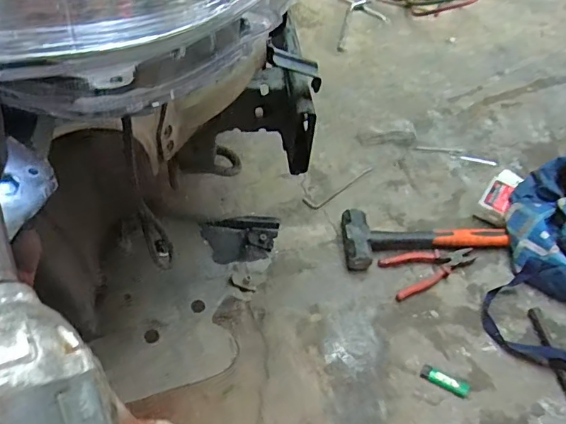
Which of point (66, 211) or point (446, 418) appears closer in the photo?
point (66, 211)

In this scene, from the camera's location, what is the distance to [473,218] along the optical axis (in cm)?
108.0

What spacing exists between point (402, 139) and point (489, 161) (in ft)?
0.66

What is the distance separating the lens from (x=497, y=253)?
3.330 ft

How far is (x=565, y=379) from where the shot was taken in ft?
2.89

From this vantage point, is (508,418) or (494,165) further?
(494,165)

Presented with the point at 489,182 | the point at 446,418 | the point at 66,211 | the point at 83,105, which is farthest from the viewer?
the point at 489,182

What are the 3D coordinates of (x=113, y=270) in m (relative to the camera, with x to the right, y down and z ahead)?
(-0.234, 0.080, 0.691)

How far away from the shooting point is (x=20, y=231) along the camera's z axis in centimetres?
28.3

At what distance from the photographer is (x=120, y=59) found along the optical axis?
26.0 centimetres

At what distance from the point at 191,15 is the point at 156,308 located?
485 millimetres

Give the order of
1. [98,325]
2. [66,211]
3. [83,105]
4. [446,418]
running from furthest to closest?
1. [446,418]
2. [98,325]
3. [66,211]
4. [83,105]

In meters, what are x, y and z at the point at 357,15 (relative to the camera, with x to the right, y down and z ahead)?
(0.228, -0.603, 1.536)

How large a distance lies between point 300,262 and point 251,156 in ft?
0.96

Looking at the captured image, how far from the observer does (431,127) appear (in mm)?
1257

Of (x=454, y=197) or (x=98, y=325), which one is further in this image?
(x=454, y=197)

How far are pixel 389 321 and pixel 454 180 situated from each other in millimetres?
391

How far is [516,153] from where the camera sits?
3.818 ft

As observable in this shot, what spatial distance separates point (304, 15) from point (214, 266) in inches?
43.85

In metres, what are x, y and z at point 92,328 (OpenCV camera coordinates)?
(-0.237, 0.146, 0.622)

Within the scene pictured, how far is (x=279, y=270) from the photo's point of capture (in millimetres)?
977

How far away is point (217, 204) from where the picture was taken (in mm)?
1071

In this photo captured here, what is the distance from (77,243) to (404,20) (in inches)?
50.13
